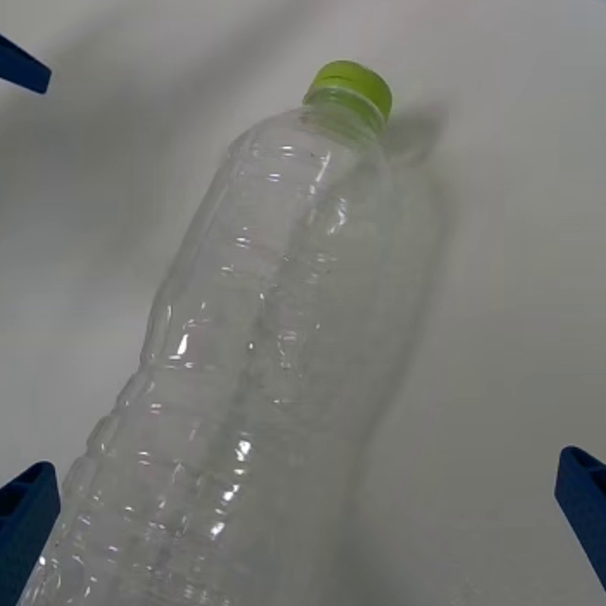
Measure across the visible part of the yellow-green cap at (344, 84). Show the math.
Real span ≈ 2.9 cm
Edges: (314, 77), (391, 96)
Span in the image = √((391 - 314)² + (96 - 77)²) = 79 px
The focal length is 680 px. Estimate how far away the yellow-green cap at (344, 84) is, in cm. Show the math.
Distance = focal length × real span / span in the image = 680 × 2.9 / 79 = 25.0 cm
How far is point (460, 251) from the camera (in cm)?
23.5
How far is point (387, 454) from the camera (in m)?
0.21
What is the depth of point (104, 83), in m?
0.42
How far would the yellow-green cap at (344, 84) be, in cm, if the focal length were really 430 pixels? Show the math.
Distance = focal length × real span / span in the image = 430 × 2.9 / 79 = 15.8 cm
